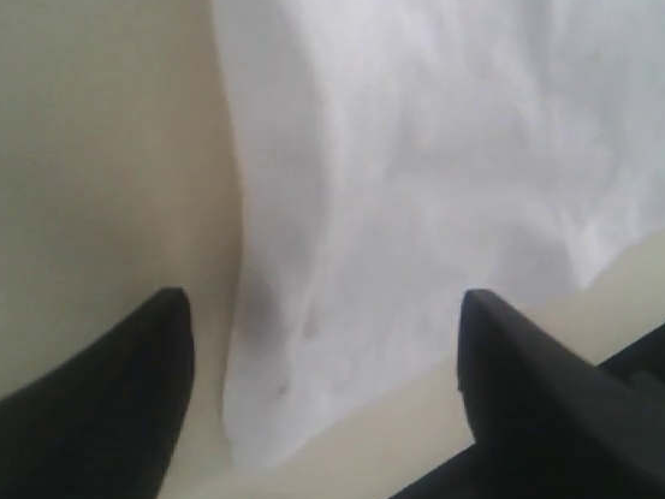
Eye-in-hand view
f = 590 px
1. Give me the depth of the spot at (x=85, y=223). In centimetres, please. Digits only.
11.1
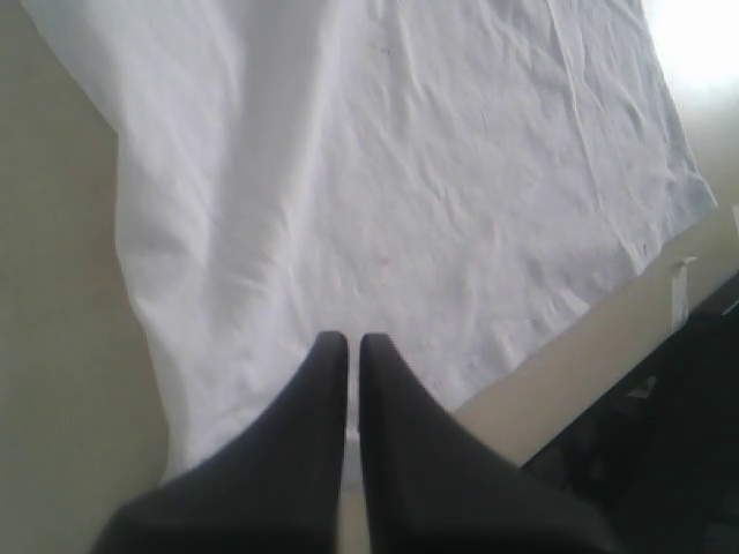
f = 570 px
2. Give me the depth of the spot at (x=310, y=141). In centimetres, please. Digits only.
26.3
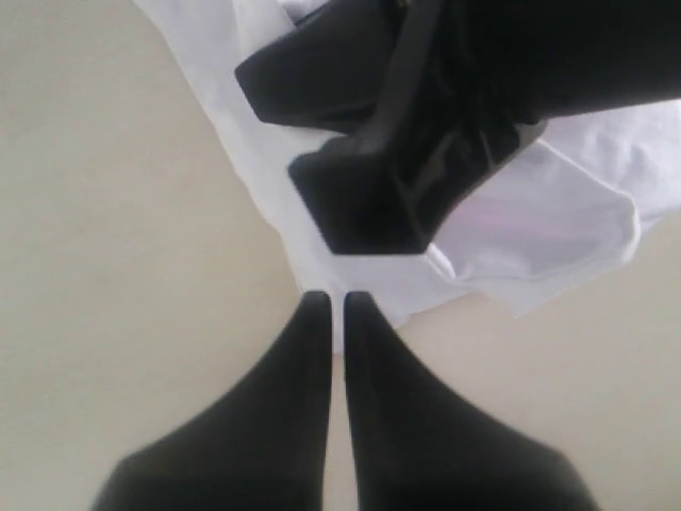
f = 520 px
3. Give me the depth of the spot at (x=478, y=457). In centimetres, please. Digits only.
6.4
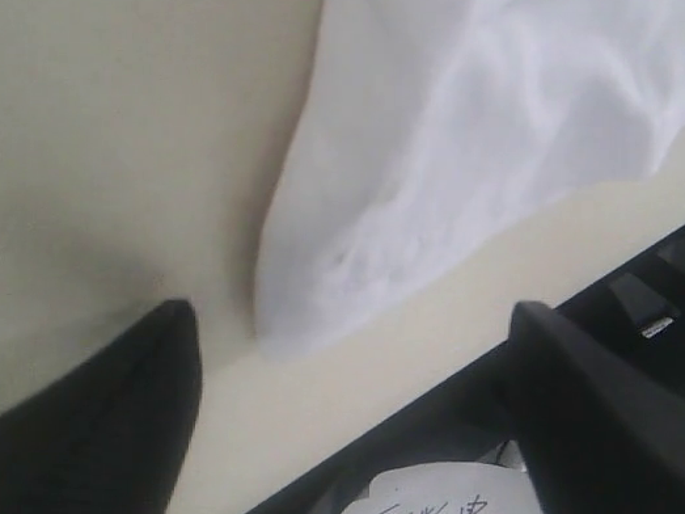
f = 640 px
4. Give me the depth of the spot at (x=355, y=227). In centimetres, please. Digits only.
13.3
